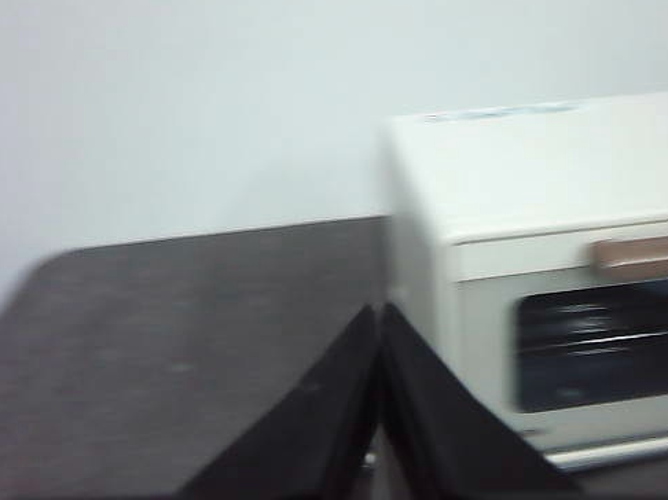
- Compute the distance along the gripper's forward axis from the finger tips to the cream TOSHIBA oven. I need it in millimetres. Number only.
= 191
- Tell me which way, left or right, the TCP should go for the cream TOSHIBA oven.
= right
